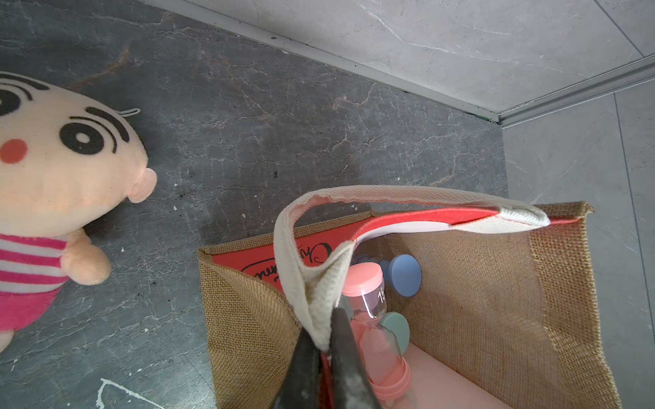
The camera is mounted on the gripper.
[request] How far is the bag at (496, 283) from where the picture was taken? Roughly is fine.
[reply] Approximately 20 cm.
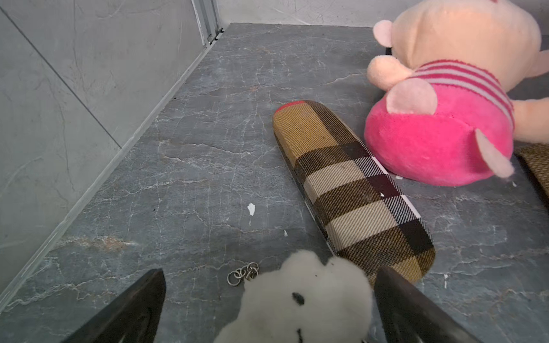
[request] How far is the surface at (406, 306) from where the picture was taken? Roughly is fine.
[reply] Approximately 8 cm.
